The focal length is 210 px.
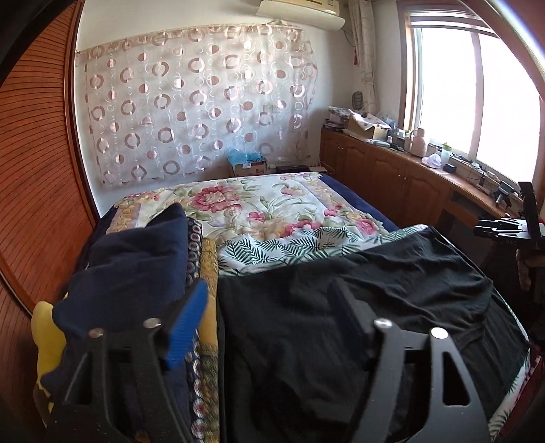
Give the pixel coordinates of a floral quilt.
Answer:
[255,208]

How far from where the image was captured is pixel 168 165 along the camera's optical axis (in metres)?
1.702

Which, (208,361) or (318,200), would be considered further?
(318,200)

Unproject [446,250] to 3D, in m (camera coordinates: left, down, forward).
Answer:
(-0.365, 0.044, 0.306)

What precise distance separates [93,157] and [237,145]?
1420 mm

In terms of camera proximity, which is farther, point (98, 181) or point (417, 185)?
point (98, 181)

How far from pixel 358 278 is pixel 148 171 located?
1935 millimetres

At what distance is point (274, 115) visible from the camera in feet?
5.753

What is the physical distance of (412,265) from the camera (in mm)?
289

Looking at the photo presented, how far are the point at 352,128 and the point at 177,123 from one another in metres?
1.532

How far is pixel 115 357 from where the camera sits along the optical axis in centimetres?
5.3

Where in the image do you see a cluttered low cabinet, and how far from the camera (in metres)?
[392,170], 1.305 metres

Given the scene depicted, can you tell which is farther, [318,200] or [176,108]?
[176,108]

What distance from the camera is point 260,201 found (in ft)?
3.521

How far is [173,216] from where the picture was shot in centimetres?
26.1

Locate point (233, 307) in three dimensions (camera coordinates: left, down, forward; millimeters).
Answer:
(41, 96, 239)

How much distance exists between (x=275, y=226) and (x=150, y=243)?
0.674 meters

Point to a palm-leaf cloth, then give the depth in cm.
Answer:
(290, 249), 72.2 cm

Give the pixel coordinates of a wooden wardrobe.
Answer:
(34, 170)

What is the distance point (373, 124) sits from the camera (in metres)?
1.402

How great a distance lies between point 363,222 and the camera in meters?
0.910

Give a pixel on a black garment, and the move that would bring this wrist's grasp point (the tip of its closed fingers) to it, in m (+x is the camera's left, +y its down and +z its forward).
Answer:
(409, 283), offset (-0.223, 0.050, 0.134)
